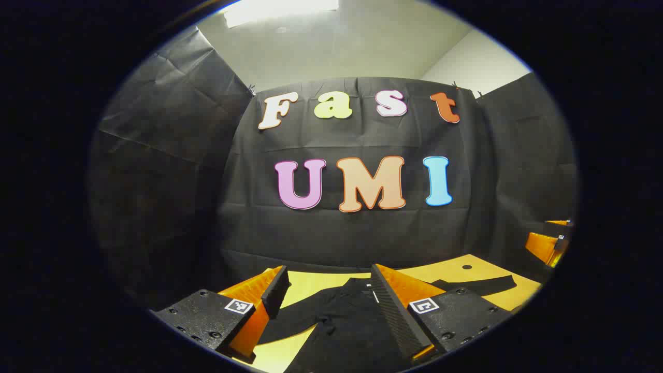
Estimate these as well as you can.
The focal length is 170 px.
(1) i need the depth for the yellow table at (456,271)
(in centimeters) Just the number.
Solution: 46.3
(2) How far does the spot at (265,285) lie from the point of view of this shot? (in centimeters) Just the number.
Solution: 10.0
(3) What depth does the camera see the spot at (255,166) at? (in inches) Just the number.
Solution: 37.7
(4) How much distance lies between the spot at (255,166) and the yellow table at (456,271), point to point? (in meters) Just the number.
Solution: 1.266
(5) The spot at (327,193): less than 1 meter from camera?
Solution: Yes
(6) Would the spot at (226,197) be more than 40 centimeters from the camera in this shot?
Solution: Yes
